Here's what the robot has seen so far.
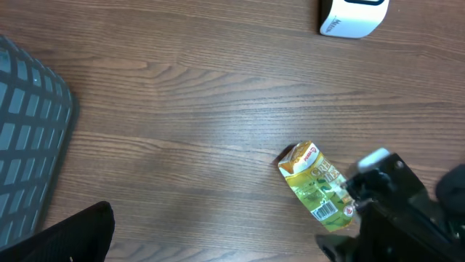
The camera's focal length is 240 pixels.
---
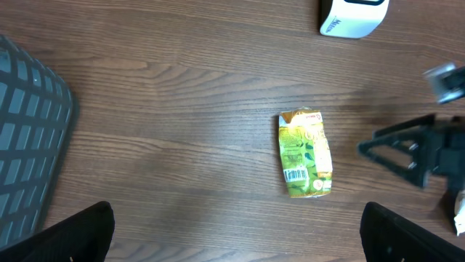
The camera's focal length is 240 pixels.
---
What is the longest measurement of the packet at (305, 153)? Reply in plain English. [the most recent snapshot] 0.131 meters, roughly.
